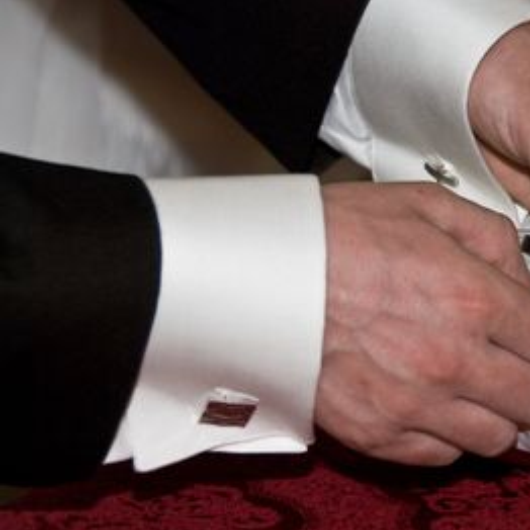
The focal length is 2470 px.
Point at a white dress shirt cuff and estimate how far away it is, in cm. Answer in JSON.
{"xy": [231, 320], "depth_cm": 90.9}
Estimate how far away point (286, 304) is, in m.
0.910
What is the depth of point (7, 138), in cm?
119.8
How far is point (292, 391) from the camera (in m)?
0.921
